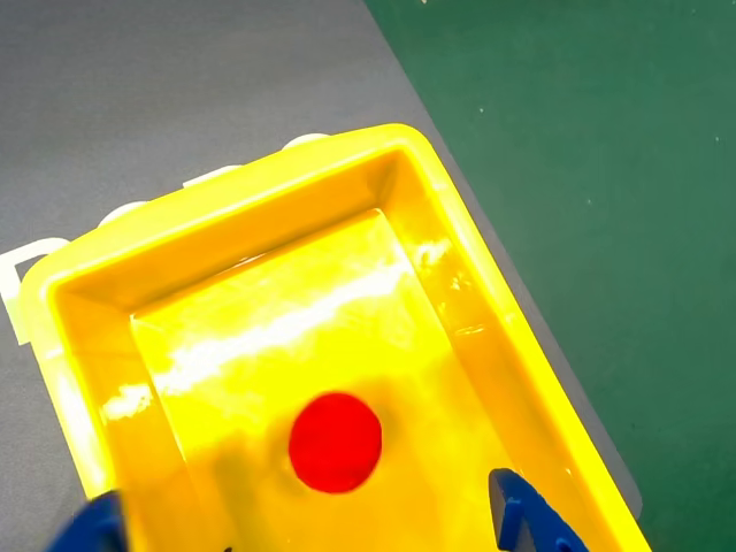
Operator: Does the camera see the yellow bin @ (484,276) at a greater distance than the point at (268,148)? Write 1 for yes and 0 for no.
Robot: 0
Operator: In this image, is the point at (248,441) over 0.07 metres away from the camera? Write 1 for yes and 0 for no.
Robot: 1
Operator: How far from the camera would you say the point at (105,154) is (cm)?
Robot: 20.4
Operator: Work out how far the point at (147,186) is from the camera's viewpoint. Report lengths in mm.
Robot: 203
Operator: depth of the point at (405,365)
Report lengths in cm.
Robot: 19.6
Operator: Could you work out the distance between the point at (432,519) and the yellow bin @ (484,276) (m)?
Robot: 0.115
